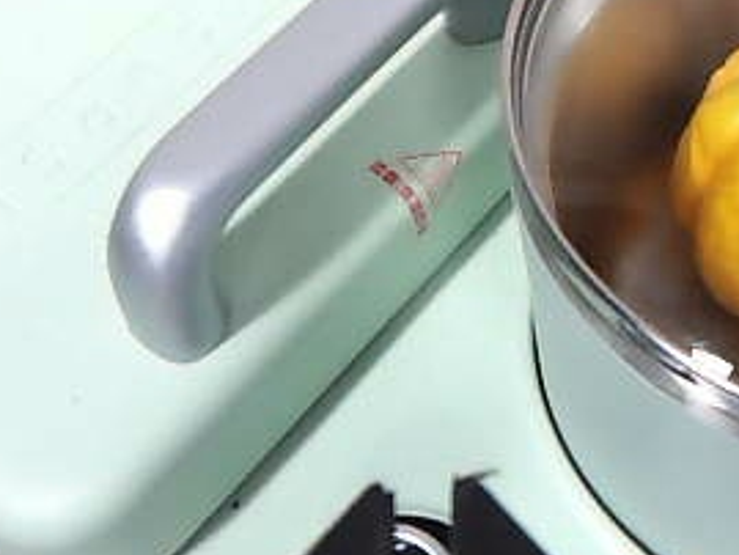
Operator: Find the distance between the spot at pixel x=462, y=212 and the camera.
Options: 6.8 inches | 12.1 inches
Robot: 12.1 inches
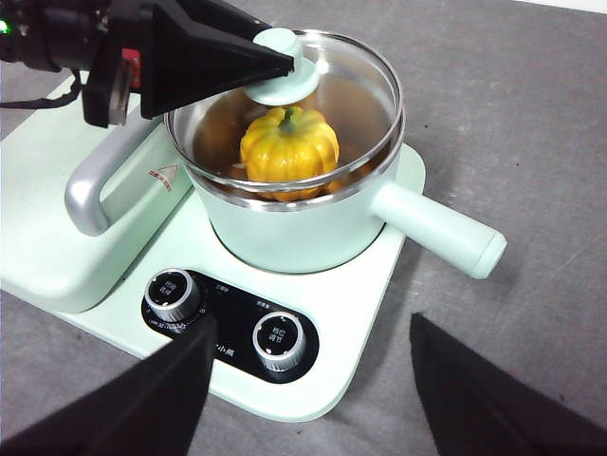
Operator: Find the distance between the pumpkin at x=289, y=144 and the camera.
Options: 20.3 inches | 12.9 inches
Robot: 12.9 inches
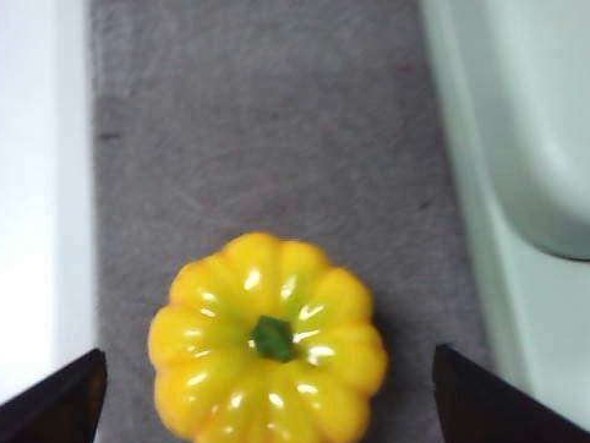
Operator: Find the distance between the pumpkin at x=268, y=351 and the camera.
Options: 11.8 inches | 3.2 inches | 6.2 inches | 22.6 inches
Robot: 6.2 inches
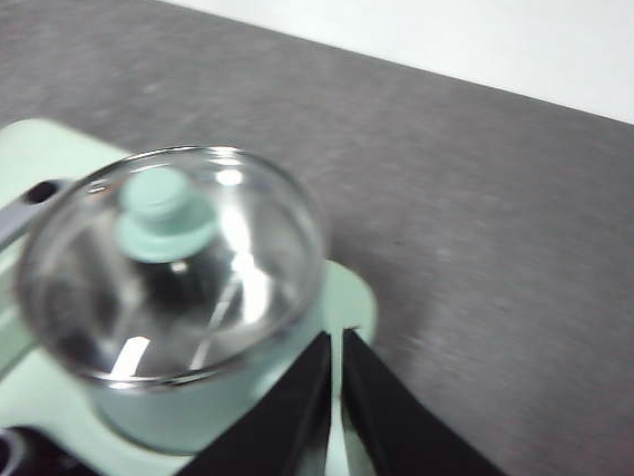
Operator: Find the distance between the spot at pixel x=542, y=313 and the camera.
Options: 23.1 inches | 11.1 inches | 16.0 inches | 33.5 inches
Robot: 16.0 inches
